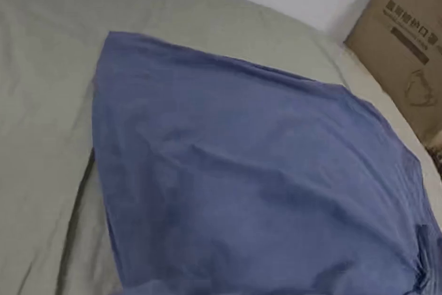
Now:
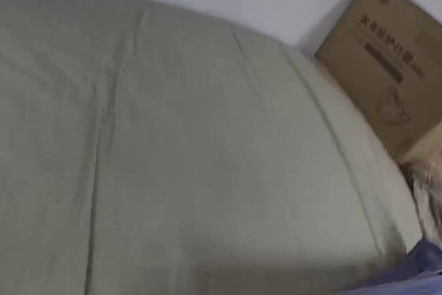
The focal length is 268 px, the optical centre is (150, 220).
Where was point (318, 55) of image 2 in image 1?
[347, 42]
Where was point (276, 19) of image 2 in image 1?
[304, 4]
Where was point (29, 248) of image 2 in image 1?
[39, 140]
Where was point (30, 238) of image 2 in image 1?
[42, 133]
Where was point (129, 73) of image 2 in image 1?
[152, 30]
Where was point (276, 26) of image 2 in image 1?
[305, 11]
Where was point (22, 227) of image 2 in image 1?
[37, 125]
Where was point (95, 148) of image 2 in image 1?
[112, 77]
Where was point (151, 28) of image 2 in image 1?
[178, 2]
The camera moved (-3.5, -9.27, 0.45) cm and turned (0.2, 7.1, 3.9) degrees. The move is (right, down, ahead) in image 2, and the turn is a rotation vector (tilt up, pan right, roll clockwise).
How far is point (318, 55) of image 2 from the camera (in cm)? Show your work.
Match in image 1: (347, 42)
Lens distortion: too large to triangulate
Depth by eye ≈ 86.1 cm
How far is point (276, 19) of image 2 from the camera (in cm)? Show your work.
Match in image 1: (304, 4)
Lens distortion: too large to triangulate
Depth by eye ≈ 73.9 cm
